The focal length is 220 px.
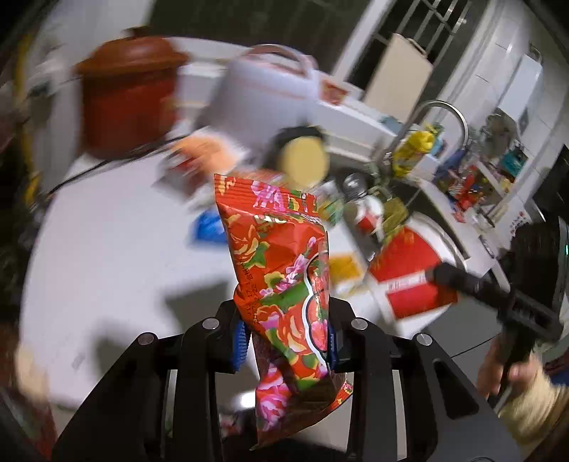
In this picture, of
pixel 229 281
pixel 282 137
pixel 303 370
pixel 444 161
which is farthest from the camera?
pixel 444 161

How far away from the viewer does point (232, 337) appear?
0.230 feet

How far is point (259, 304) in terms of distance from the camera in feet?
0.250

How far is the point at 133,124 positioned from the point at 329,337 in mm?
378

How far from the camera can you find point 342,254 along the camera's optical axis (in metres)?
0.349

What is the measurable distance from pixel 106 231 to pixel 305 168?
317mm

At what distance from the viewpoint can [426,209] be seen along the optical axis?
0.789 m

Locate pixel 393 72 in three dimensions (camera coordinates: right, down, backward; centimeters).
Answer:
(42.5, -62.0, -61.1)

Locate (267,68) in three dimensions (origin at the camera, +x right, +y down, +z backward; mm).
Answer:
(-29, -262, -281)

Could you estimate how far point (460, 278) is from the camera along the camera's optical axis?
0.118m

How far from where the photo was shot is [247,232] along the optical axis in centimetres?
7.8

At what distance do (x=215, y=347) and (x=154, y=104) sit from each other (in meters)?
0.360

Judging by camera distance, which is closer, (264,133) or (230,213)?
(230,213)

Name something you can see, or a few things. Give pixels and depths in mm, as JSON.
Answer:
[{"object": "white counter", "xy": [107, 256], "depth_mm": 196}, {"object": "yellow round lid", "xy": [304, 161], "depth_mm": 346}, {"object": "red flowered snack bag", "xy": [285, 280], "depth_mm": 76}, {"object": "brown-red clay pot", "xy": [132, 103], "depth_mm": 225}, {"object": "white rice cooker", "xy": [266, 92], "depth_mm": 298}]

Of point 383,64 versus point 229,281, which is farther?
point 383,64

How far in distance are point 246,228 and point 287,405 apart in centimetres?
7.3

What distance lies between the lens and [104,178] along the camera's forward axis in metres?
0.260

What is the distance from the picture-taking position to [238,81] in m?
0.292
